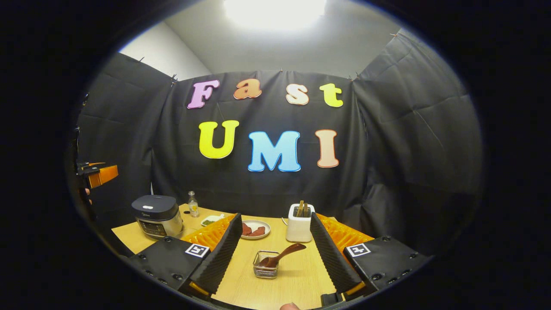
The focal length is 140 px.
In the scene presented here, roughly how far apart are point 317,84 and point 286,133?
638mm

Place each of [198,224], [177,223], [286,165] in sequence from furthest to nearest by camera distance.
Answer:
1. [286,165]
2. [198,224]
3. [177,223]

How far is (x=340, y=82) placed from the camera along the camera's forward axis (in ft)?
3.404

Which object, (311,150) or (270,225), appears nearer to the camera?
(270,225)

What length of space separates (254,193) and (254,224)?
0.275 meters

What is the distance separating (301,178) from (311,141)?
0.305 metres

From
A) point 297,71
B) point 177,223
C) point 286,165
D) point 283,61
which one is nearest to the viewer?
point 177,223

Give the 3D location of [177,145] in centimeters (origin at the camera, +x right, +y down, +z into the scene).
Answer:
(-84.4, -12.3, 92.8)

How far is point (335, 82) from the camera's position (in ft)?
3.406

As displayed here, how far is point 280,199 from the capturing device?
92.1 cm

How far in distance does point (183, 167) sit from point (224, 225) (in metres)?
1.073

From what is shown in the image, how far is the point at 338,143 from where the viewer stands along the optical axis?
945 millimetres

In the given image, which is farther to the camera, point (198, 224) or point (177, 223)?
point (198, 224)

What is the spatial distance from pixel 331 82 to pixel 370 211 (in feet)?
4.183

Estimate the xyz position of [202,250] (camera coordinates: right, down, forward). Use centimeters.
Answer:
(-4.7, 6.7, 5.7)

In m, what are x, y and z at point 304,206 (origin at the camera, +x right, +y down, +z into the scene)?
(0.127, 0.251, 0.575)

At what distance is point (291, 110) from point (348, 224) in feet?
3.475

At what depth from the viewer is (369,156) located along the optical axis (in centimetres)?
82.2

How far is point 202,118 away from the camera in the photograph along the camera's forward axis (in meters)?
0.970

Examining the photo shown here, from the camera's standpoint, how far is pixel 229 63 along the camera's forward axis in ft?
7.202

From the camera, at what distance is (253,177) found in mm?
940

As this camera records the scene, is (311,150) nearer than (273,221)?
No

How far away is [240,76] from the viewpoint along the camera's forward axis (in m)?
1.041
